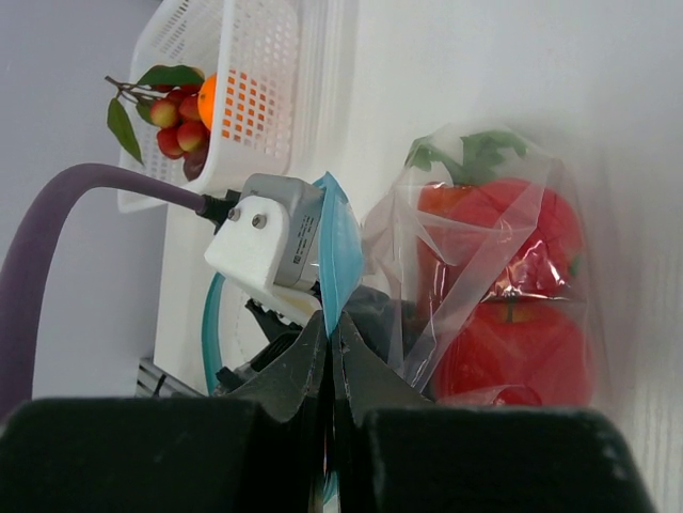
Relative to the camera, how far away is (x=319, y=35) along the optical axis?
0.440 metres

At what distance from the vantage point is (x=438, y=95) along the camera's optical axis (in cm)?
31.4

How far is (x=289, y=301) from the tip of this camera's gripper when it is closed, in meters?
0.022

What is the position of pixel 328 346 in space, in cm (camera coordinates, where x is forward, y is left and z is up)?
(10.7, 0.3, -2.2)

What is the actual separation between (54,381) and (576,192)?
2.723 ft

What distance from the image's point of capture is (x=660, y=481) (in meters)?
0.197

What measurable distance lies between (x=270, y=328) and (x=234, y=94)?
0.251 metres

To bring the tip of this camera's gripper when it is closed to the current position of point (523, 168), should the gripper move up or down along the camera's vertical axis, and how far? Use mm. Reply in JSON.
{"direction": "up", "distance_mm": 76}

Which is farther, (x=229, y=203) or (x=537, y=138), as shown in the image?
(x=537, y=138)

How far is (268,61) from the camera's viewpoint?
0.428 meters

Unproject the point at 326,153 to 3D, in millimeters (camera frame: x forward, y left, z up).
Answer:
(414, 15, 105)

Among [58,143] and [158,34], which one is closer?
[158,34]

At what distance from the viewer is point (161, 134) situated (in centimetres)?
56.2

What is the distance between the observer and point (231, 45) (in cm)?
37.1

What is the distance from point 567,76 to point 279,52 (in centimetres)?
30.3

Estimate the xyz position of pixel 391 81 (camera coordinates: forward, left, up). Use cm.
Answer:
(35.3, -4.2, 15.1)

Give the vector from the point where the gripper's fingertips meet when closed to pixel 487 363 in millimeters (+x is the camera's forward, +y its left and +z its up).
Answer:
(64, -78, -33)

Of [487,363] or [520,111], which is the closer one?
[487,363]

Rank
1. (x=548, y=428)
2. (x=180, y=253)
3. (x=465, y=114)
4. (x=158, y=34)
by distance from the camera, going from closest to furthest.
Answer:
(x=548, y=428) → (x=465, y=114) → (x=158, y=34) → (x=180, y=253)

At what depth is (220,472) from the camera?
3.0 cm

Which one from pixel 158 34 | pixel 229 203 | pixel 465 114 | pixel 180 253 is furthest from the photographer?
pixel 180 253

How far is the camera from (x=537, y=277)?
21.8 cm

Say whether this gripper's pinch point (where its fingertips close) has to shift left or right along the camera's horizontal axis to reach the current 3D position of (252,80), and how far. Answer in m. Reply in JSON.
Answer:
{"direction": "left", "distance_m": 0.084}

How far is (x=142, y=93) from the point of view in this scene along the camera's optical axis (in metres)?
0.566

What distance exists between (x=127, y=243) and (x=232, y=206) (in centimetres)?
70.9

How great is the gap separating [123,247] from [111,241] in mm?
23

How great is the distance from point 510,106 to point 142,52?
1.899 feet
